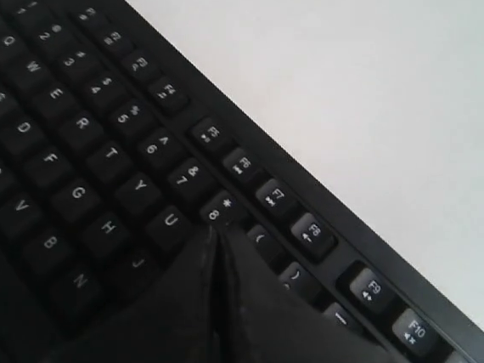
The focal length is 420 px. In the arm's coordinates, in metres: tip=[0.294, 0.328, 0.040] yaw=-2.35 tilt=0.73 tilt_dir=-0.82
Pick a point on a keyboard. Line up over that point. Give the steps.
Keyboard: at (92, 147)
Spot straight below the gripper: (210, 286)
Error right in the image ≈ -0.048 m
Error up in the image ≈ 0.053 m
Image right, in the arm's axes = (cos(yaw), sin(yaw)) = (cos(-2.35), sin(-2.35)) = (-0.703, -0.711)
Image up, in the arm's axes = (-sin(yaw), cos(yaw)) = (0.711, -0.703)
Move = error right × image right + error up × image up = -0.048 × (-0.703, -0.711) + 0.053 × (0.711, -0.703) = (0.071, -0.003) m
New position = tip + move = (0.294, 0.328) + (0.071, -0.003) = (0.365, 0.325) m
Length of the move = √(0.071² + (-0.003)²) = 0.071 m
Lined up already (within 0.02 m)? 0.071 ≥ 0.02, so no
